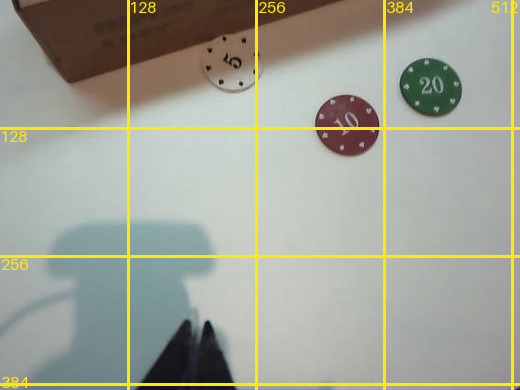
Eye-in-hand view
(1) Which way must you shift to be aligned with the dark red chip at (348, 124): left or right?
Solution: Right
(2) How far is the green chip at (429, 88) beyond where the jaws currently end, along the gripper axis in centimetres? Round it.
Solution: About 19 cm
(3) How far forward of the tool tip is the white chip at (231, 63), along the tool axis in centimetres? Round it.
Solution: About 20 cm
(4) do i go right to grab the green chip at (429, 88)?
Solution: Yes
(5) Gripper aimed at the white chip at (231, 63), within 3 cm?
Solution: Yes
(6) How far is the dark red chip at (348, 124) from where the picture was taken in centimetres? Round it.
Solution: About 26 cm
